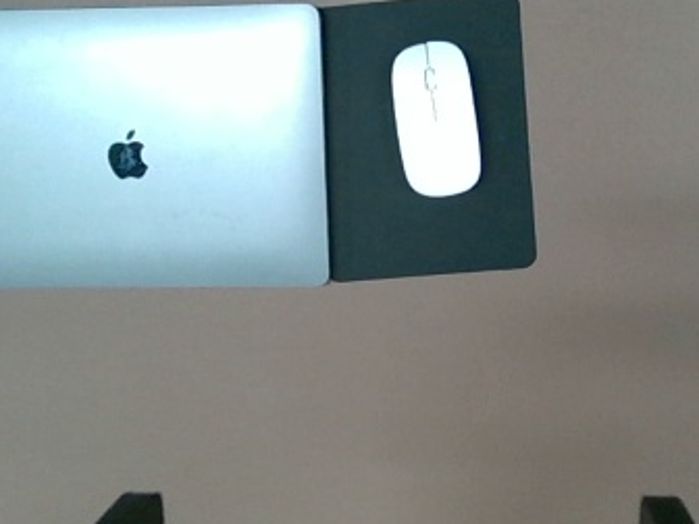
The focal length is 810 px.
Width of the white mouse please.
6.0 centimeters.
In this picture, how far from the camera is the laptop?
60.7 centimeters.
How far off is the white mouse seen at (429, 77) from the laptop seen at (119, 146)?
24.0 centimeters.
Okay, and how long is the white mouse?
11.5 centimeters.
